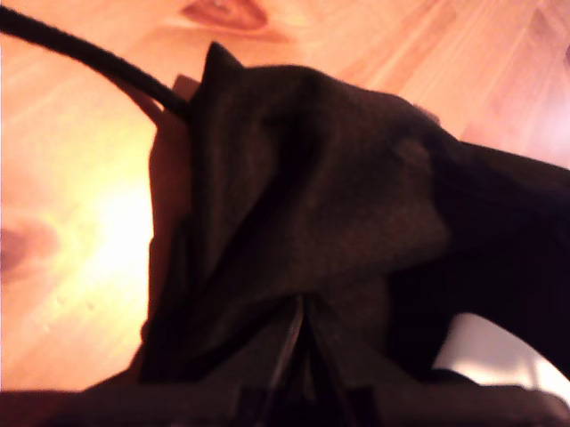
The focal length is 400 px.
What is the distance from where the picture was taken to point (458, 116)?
245mm

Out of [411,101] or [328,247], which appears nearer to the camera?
[328,247]

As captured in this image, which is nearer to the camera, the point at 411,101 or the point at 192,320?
the point at 192,320

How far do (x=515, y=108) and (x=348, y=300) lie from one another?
0.711 feet

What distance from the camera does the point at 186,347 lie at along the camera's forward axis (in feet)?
0.399

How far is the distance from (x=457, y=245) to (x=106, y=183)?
0.132 metres

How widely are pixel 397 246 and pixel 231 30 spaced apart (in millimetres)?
112

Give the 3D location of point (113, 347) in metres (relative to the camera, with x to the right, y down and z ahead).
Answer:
(-0.056, 0.039, 0.124)

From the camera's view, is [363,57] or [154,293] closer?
[154,293]

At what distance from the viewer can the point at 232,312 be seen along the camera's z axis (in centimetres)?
12.4

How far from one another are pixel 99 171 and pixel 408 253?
0.114 m

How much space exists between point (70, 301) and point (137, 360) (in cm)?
2.7

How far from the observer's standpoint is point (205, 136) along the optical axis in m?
0.141

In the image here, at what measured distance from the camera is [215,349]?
0.389ft

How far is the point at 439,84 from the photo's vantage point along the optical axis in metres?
0.239

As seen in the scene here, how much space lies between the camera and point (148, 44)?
0.484 feet

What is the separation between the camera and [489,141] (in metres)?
0.263

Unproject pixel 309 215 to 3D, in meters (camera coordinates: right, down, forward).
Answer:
(0.005, -0.002, 0.142)

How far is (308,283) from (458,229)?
0.070 metres

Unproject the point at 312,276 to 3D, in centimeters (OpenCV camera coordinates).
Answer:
(0.6, 1.8, 13.6)

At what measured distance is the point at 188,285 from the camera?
0.135 m
